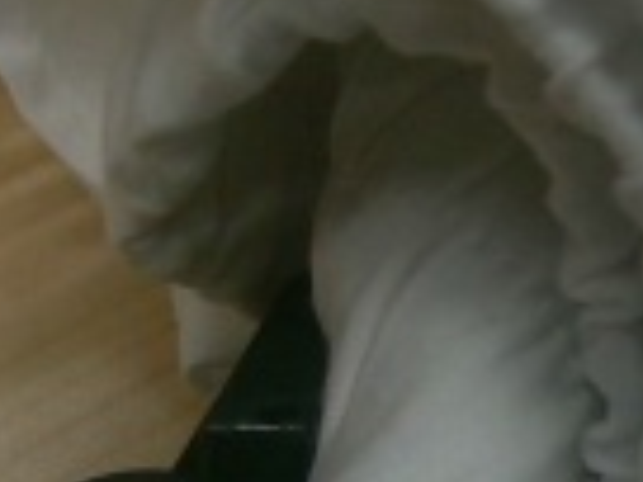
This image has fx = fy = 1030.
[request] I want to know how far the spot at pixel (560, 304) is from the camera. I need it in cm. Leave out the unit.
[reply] 7.4
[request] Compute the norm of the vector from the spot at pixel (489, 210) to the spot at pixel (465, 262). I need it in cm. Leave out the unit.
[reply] 0.4
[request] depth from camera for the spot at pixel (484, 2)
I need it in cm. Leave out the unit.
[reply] 6.4
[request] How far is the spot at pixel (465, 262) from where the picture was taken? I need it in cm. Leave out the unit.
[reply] 7.8
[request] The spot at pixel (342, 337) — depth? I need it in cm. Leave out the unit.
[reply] 8.3
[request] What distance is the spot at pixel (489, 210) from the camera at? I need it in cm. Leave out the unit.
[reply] 7.8
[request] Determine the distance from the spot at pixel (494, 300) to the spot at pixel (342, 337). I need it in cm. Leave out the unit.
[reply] 1.3
